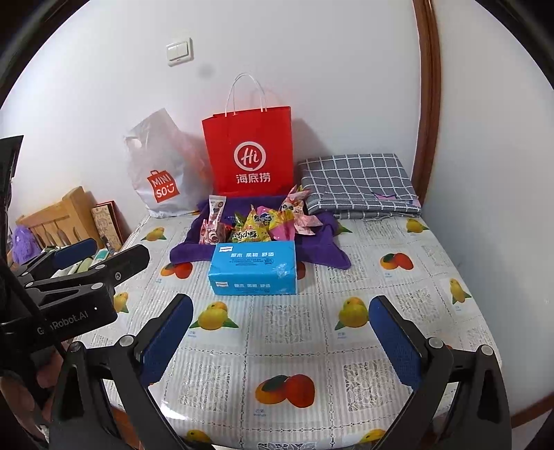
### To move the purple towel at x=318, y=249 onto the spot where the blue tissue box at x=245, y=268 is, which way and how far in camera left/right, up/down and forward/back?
136 millimeters left, 29 millimeters down and 64 millimeters back

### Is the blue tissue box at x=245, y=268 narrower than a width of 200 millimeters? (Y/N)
Y

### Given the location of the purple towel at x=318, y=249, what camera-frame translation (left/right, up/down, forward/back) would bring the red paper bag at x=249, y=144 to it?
157 millimeters right, 261 millimeters down and 86 millimeters back

